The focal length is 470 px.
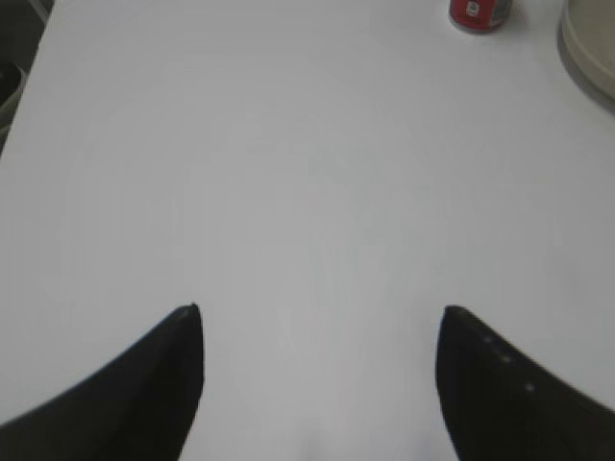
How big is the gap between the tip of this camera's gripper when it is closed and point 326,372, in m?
0.210

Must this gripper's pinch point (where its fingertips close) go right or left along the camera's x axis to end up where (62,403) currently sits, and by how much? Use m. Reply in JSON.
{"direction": "left", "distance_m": 0.041}

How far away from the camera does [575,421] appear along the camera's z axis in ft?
0.233

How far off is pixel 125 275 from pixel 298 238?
0.441 feet

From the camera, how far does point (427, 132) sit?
410mm

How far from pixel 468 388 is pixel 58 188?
1.302ft

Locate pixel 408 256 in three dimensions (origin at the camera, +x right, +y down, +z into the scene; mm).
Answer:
(74, 30, 354)

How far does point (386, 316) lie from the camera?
0.333m

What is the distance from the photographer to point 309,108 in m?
0.432

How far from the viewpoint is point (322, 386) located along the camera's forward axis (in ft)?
1.026

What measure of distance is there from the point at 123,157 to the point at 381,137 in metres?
0.226

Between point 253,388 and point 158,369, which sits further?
point 253,388

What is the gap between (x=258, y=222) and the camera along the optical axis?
37.7cm

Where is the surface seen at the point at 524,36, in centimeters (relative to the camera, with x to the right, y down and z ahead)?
(20.6, -17.4, 45.8)

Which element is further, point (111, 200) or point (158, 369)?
point (111, 200)

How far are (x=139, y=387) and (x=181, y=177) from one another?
337mm

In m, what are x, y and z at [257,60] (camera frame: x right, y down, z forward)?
(-0.053, -0.154, 0.466)

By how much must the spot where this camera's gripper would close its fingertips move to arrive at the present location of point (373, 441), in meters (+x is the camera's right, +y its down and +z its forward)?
(0.037, 0.107, 0.175)

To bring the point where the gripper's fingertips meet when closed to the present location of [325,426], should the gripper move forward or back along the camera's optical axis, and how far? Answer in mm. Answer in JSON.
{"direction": "forward", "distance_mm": 181}

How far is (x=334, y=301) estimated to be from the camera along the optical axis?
1.118 feet

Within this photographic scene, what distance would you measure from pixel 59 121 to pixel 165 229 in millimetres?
165

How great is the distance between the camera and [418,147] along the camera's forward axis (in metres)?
0.403

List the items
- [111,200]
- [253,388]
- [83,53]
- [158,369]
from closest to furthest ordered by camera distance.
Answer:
[158,369] → [253,388] → [111,200] → [83,53]

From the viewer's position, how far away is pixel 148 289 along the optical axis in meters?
0.354

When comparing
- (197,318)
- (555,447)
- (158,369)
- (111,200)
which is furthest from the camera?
(111,200)

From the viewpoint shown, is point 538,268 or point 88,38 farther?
point 88,38

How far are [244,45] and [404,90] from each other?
0.168m
